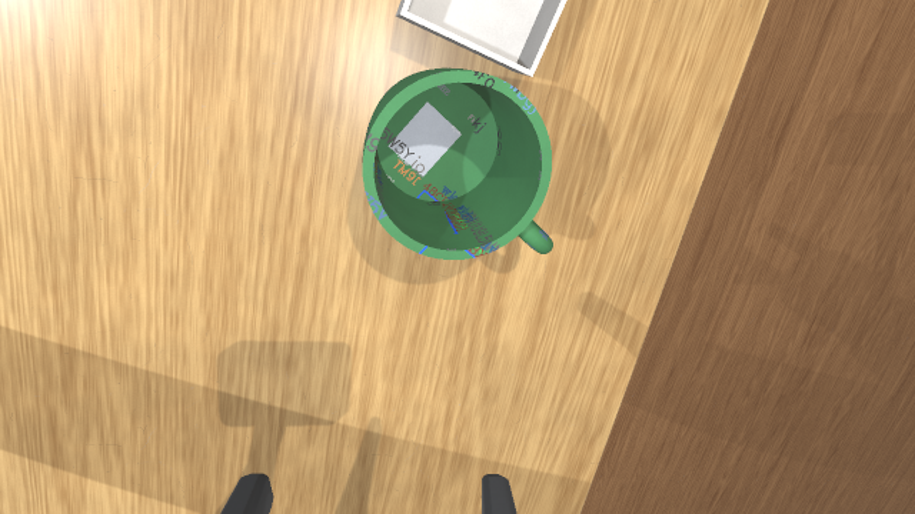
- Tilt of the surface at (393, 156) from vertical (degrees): 90 deg
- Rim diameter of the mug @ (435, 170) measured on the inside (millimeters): 75 mm
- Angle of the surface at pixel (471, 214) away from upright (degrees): 4 deg
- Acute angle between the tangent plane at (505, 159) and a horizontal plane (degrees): 85 deg
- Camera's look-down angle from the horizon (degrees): 65 deg
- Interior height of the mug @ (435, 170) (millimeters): 68 mm
